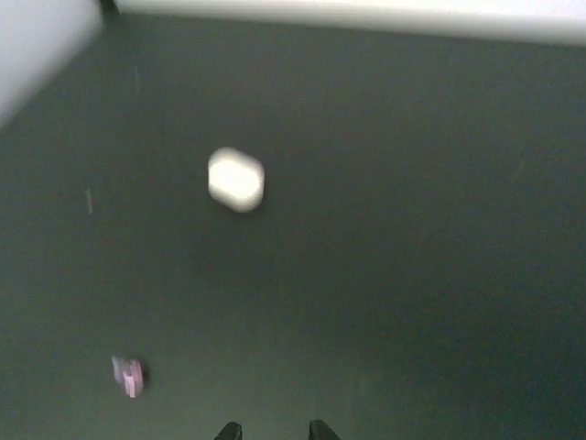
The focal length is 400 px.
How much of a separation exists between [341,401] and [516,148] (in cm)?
29.7

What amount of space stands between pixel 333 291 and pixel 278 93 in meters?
0.28

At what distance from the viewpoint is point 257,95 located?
1.657 feet

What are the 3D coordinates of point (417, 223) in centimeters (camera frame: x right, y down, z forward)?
(11.4, 0.3, 37.5)

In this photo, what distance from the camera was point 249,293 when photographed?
1.182 ft

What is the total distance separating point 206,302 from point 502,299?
0.817ft

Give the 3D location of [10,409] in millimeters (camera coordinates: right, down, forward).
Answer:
(-252, 169, 332)

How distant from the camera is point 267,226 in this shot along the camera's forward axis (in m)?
0.40

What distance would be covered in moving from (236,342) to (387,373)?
0.411ft

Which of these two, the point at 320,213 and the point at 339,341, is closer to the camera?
the point at 339,341

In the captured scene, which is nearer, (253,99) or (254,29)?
(253,99)

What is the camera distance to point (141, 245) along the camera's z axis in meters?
0.41

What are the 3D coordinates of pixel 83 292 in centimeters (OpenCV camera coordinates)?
(-21.3, 7.4, 38.7)

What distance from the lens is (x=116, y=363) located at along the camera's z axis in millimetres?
343

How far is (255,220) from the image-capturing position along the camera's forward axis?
40.2 cm

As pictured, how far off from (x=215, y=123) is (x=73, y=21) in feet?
1.57

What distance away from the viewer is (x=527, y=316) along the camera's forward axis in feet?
1.04

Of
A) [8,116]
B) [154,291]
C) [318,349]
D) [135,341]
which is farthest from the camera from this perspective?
[8,116]

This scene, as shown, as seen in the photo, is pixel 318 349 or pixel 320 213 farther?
pixel 320 213

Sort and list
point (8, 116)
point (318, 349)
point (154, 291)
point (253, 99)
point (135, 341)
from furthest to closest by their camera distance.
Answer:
point (8, 116) > point (253, 99) > point (154, 291) > point (135, 341) > point (318, 349)

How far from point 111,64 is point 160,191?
0.30m

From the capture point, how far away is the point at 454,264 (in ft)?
1.14

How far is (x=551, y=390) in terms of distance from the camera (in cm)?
28.7
